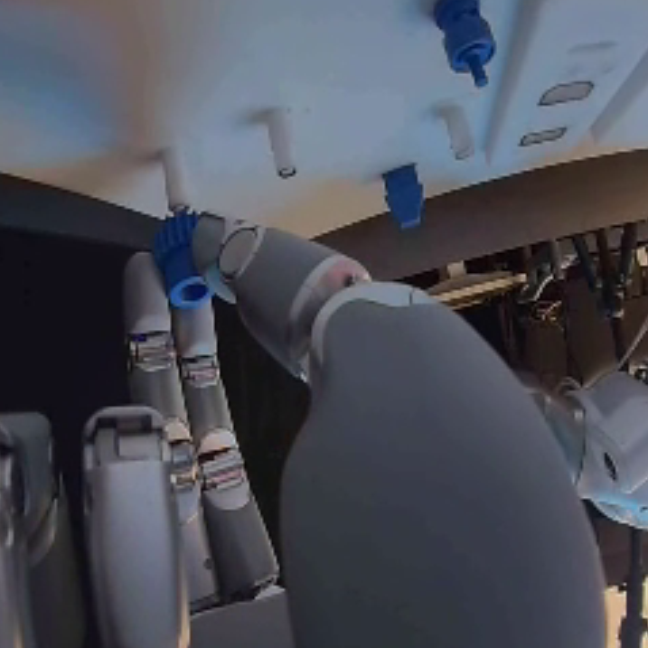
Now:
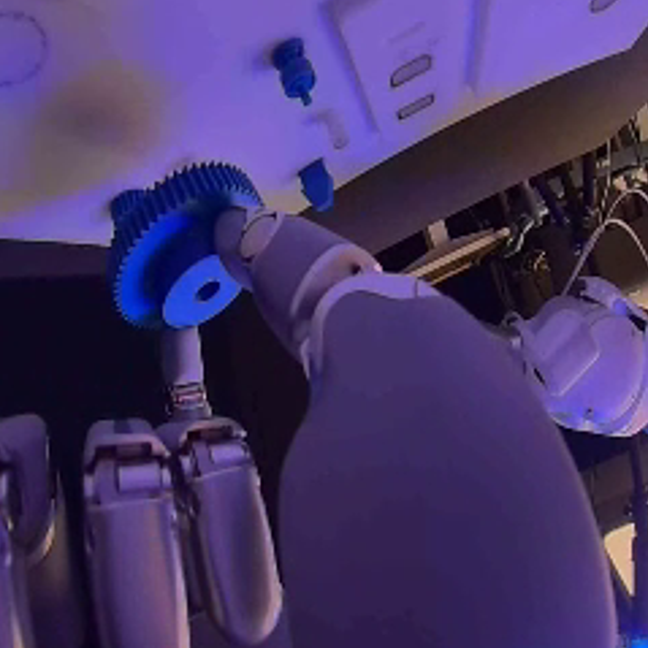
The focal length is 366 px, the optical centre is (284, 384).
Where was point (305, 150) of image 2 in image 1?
[401, 149]
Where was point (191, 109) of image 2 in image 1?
[307, 39]
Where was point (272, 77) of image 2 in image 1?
[432, 35]
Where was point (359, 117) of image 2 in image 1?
[485, 127]
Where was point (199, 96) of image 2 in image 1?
[327, 21]
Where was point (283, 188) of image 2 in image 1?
[361, 188]
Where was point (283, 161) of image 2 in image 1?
[376, 156]
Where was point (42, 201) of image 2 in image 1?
[55, 122]
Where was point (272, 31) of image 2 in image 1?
out of view
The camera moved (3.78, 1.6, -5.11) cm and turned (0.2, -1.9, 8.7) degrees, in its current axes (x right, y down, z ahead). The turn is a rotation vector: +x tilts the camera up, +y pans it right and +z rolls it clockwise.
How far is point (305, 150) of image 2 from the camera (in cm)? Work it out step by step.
In image 1: (401, 149)
Lens distortion: too large to triangulate
Estimated depth ≈ 21.3 cm
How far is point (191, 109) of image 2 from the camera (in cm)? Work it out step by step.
In image 1: (307, 39)
Lens distortion: too large to triangulate
Estimated depth ≈ 13.9 cm
